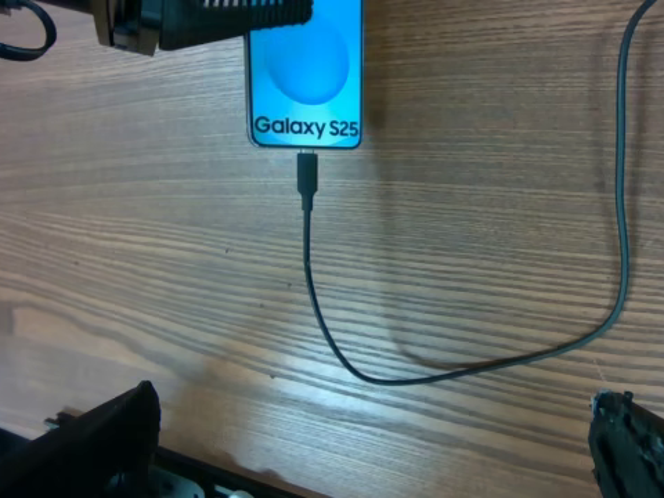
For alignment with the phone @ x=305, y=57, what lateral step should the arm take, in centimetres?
4.1 centimetres left
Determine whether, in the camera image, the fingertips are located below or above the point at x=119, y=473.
Above
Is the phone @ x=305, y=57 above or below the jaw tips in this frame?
Above
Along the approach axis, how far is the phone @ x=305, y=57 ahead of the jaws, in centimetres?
Roughly 19.8 centimetres
